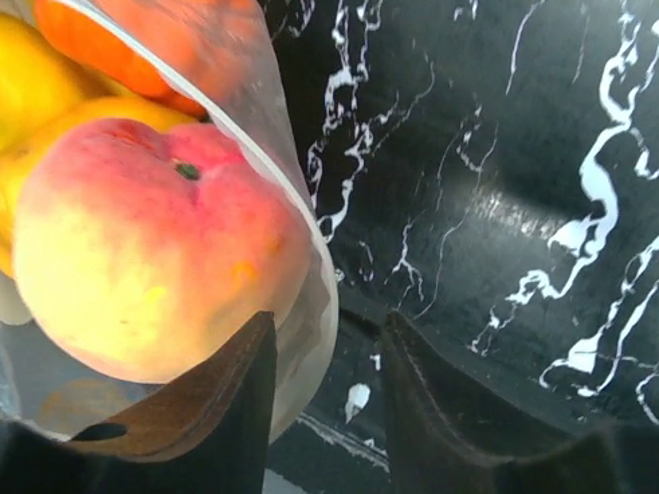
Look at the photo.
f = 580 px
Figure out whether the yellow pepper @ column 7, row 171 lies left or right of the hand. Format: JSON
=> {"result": "left"}
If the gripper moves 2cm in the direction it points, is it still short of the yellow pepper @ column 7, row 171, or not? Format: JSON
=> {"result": true}
